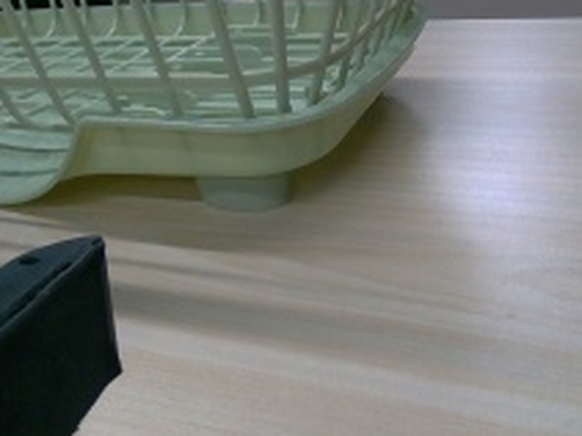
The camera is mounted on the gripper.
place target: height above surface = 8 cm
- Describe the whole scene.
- A pale green slatted rack or basket stands on a light wood-grain surface, near the top left of the view. A dark piece, probably part of the gripper, pokes in at the lower left. The right side of the surface is empty, with a soft patch of reflected light on it.
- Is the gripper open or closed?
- Can't tell from this view
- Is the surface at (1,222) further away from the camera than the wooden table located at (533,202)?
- yes
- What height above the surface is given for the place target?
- 8 cm
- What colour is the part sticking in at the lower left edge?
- Black or very dark
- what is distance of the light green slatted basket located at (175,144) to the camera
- 285 millimetres
